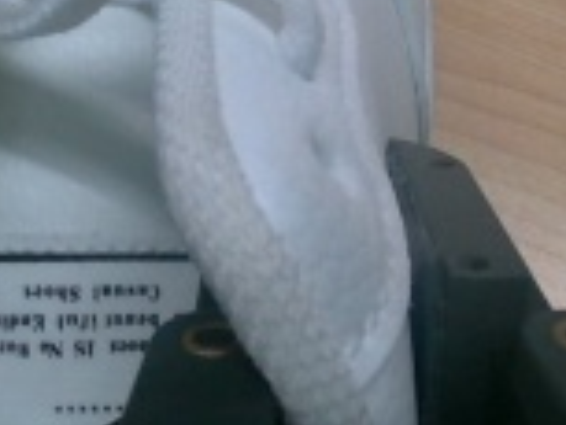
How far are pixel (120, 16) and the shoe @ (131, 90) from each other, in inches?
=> 0.4 in.
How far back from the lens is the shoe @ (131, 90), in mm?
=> 103 mm.
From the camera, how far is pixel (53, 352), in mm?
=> 100 mm.
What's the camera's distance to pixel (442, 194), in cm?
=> 9.2 cm.
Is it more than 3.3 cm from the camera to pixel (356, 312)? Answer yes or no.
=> Yes.
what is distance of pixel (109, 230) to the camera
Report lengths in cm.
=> 10.2 cm.
